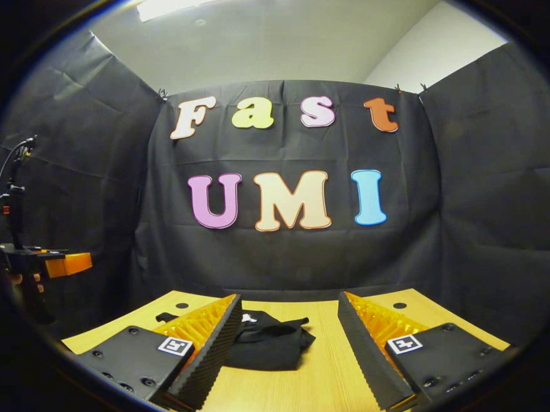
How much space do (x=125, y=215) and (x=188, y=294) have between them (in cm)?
59.4

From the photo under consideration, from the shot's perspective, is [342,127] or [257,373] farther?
[342,127]

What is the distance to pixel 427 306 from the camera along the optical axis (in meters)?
0.505

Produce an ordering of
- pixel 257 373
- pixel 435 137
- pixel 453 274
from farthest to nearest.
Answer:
pixel 435 137, pixel 453 274, pixel 257 373

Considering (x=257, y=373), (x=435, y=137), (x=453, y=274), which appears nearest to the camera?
(x=257, y=373)

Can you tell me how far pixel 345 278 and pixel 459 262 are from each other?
2.091 feet

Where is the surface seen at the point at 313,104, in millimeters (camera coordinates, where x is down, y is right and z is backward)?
(-663, 209, -1035)

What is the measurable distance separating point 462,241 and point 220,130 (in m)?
1.452

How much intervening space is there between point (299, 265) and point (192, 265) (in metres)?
0.555

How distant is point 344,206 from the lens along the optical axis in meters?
0.930

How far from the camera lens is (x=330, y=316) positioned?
58.3 centimetres

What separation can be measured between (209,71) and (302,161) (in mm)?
1860

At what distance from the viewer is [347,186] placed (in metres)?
0.941

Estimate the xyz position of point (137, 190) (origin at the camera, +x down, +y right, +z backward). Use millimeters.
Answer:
(-122, -806, -1007)

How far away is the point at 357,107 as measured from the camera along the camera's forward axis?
99.9 cm

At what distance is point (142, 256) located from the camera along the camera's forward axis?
3.110ft

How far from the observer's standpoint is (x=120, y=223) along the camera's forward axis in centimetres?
86.1

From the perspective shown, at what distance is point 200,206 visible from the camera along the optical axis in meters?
1.004

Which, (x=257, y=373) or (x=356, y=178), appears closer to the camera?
(x=257, y=373)

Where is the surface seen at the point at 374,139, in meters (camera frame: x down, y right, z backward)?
(-0.414, 0.522, -0.958)

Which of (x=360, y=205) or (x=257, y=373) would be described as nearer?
(x=257, y=373)

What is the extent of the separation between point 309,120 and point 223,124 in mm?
477

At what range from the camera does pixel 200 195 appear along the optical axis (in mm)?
1012
